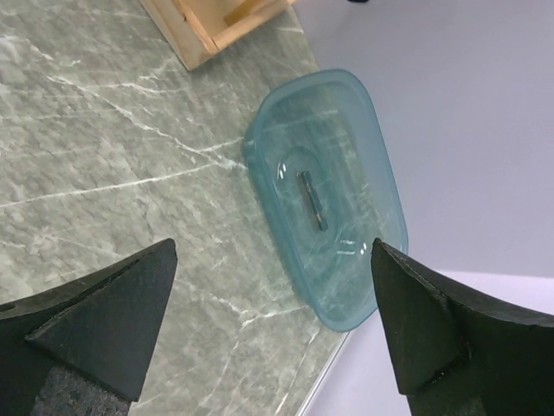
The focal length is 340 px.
Query: Tell me the distance between the point at (45, 185) and the point at (308, 270). I need it in centimetres. No need to be exact. Say it as you would aloud.
Result: thirty-eight centimetres
Query: At what distance from the camera does the point at (483, 69) appear? I need it in centimetres. No need to be exact. Say it as you would aloud.
Result: forty-seven centimetres
Query: Could you figure out which of the point at (278, 401) and the point at (76, 327) is farther away?
Result: the point at (278, 401)
Query: which is deeper the point at (45, 185) or the point at (242, 85)
Result: the point at (242, 85)
